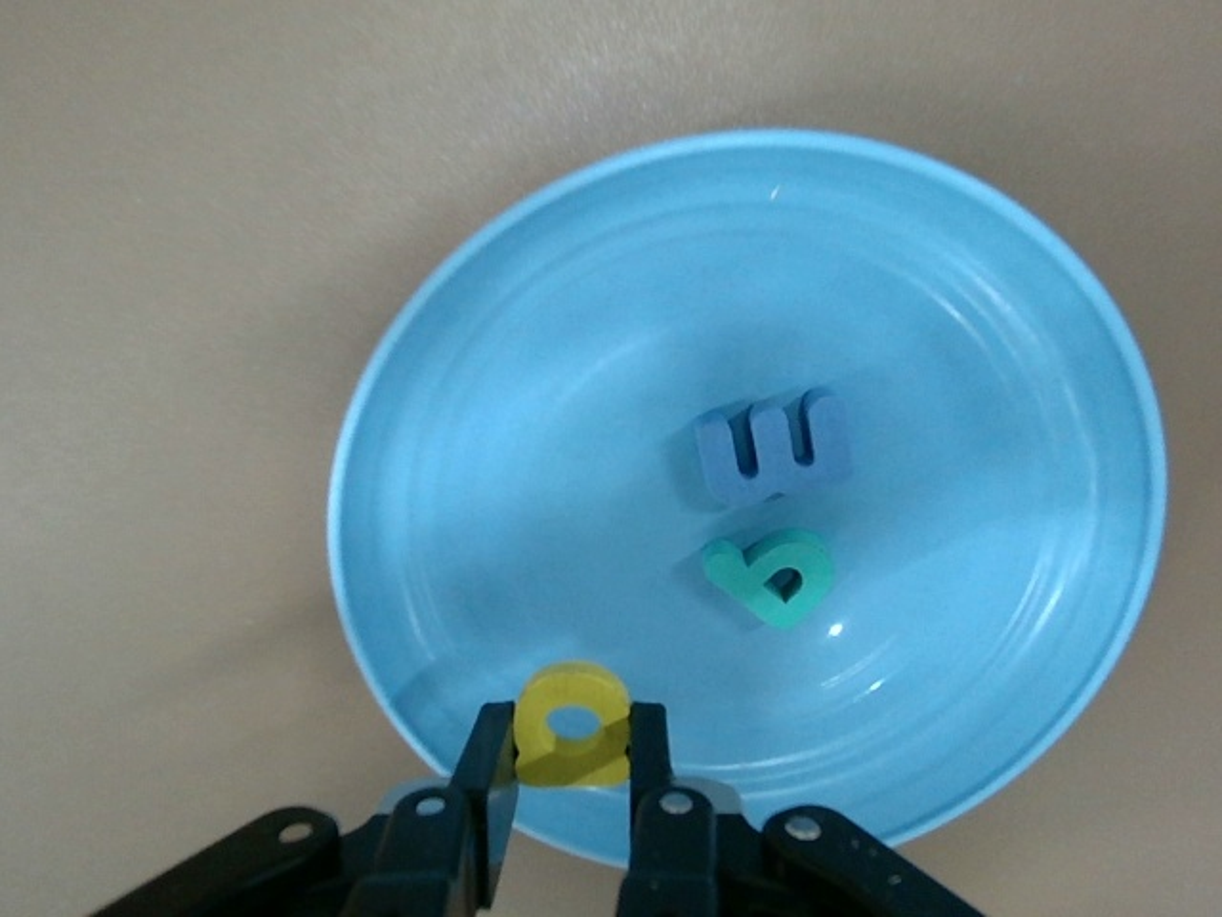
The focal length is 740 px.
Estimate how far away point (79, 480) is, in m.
0.193
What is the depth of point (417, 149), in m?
0.166
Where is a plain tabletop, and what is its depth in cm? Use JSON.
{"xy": [174, 287], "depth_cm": 17.6}
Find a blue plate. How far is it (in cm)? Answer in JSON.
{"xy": [480, 381], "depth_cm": 17.6}
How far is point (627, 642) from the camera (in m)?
0.204
